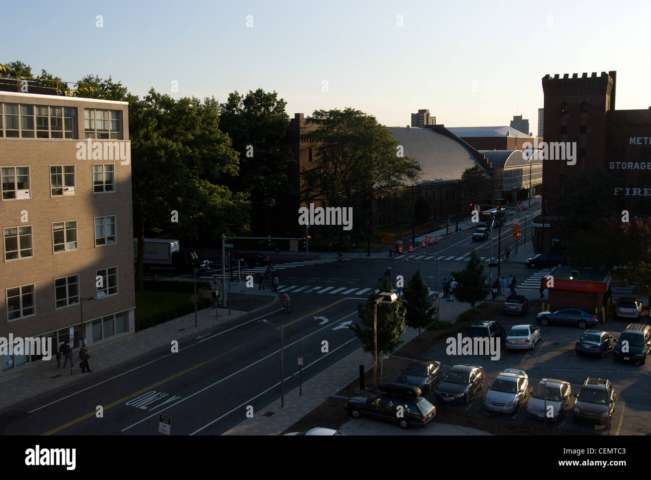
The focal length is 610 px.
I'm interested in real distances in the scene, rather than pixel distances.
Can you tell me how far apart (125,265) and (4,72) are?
12472 millimetres

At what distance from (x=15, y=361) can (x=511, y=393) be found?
2270 centimetres

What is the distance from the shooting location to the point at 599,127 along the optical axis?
69188 mm

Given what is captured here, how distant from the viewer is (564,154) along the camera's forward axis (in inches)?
2795

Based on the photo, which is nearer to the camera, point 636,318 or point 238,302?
point 636,318

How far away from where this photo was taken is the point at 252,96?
73.9 m

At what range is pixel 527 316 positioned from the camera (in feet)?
133

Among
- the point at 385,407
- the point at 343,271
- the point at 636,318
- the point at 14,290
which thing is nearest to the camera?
the point at 385,407

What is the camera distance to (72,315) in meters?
32.8

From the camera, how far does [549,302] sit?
134 ft

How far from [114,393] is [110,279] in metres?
10.6

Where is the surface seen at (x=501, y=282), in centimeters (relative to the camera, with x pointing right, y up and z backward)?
(1395, -333, -4862)

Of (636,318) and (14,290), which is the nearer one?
(14,290)

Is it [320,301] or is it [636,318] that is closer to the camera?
[636,318]

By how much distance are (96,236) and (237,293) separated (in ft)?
53.1

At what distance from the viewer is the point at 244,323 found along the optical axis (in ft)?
130

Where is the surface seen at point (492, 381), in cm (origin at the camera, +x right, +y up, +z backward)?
(751, -637, -2766)

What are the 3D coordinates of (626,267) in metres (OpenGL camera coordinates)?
(20.79, -1.87, -42.41)

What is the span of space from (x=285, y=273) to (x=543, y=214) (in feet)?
95.1

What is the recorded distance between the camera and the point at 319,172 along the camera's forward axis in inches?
2968

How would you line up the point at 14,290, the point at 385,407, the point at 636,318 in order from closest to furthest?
the point at 385,407 → the point at 14,290 → the point at 636,318

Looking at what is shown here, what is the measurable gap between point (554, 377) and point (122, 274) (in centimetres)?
2443

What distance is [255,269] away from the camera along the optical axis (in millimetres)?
62062
